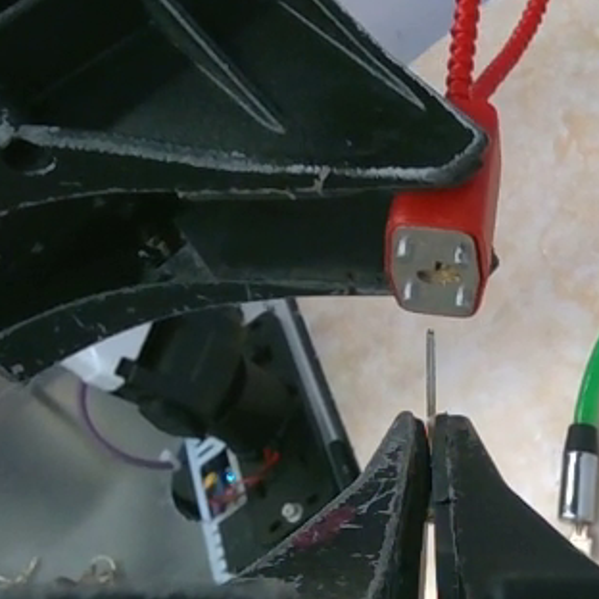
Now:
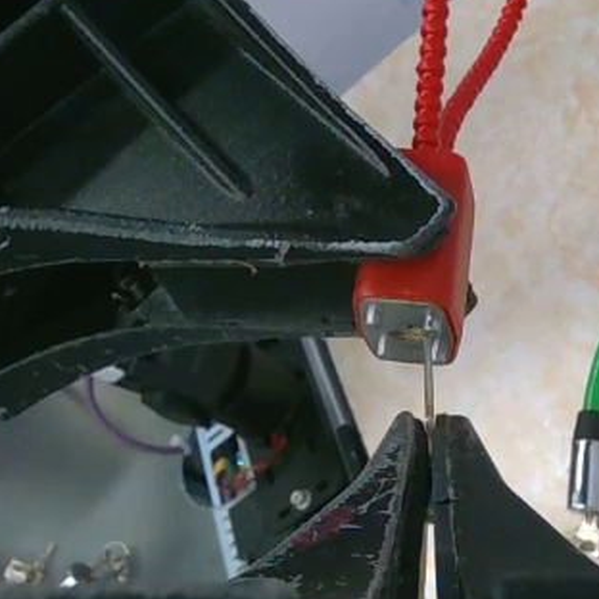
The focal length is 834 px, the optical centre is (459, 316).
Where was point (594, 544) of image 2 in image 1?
[583, 553]
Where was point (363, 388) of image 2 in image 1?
[356, 405]
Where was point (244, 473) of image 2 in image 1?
[235, 487]
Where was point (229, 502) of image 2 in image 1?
[219, 516]
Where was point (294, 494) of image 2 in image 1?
[286, 507]
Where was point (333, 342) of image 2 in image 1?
[325, 360]
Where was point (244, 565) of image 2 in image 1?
[236, 573]
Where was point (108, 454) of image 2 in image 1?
[95, 469]
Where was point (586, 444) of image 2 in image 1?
[577, 456]
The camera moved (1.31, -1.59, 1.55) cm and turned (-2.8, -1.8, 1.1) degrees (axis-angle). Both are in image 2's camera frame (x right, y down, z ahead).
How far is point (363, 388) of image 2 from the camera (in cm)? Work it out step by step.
Same point in image 1: (356, 405)
Lens distortion: small
Corrected for the turn = (356, 405) rotated by (2.8, 1.8, -1.1) degrees = (384, 365)
Disparity in y = 365 - 388 = -23 px
Pixels from centre = 365 - 316 = 49 px
Depth = (focal length × move down - pixels from centre × move ahead) / disparity = (834 × (-1.59) - 49 × 1.55) / (-23) = (-1326.06 - 75.95) / (-23) = -1402.01 / (-23) = 61.0 cm
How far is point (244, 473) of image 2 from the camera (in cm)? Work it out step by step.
Same point in image 1: (235, 487)
Lens distortion: small
Corrected for the turn = (235, 487) rotated by (2.8, 1.8, -1.1) degrees = (268, 448)
Disparity in y = 448 - 473 = -25 px
Pixels from centre = 448 - 316 = 132 px
Depth = (focal length × move down - pixels from centre × move ahead) / disparity = (834 × (-1.59) - 132 × 1.55) / (-25) = (-1326.06 - 204.6) / (-25) = -1530.66 / (-25) = 61.2 cm
